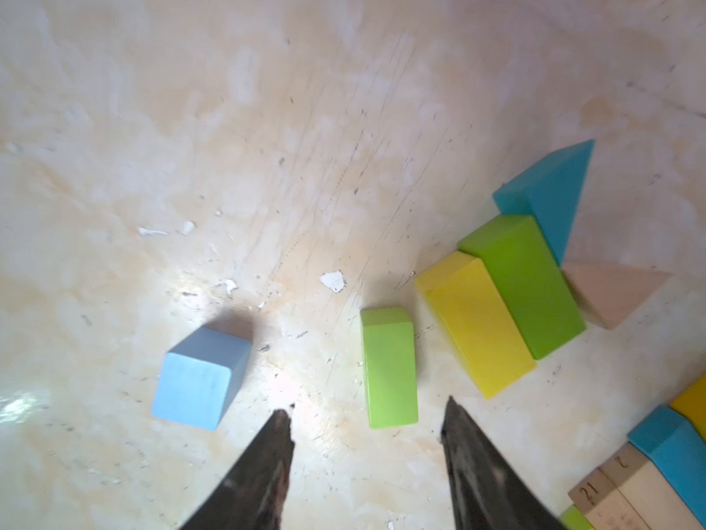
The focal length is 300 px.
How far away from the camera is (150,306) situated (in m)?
0.165

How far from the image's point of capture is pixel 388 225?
0.161 meters

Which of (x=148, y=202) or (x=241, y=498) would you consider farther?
(x=148, y=202)

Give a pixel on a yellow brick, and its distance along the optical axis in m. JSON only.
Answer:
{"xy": [472, 320], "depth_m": 0.140}

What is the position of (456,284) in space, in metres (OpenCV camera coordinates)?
(0.049, 0.008, 0.137)

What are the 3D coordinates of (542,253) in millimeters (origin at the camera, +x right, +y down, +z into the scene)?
(89, -5, 135)

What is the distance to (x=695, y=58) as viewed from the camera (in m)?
0.151

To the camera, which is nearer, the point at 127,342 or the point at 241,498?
the point at 241,498

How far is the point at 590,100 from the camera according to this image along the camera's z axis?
0.503 feet

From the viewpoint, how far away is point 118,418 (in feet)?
0.569

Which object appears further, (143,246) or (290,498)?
(290,498)

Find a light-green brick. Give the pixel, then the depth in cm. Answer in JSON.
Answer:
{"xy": [388, 366], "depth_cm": 14.7}

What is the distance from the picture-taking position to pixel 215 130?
0.152 meters

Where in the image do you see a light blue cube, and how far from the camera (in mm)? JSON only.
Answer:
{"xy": [201, 376], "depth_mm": 139}

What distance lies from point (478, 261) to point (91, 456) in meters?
0.231

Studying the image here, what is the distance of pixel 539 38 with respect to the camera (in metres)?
0.148

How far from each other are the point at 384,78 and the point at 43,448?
0.263 metres

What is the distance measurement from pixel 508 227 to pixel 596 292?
5.3 cm

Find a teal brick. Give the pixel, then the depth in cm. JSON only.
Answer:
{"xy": [687, 467], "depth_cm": 16.9}

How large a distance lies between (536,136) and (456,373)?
0.434 ft

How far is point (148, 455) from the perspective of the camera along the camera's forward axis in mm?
177
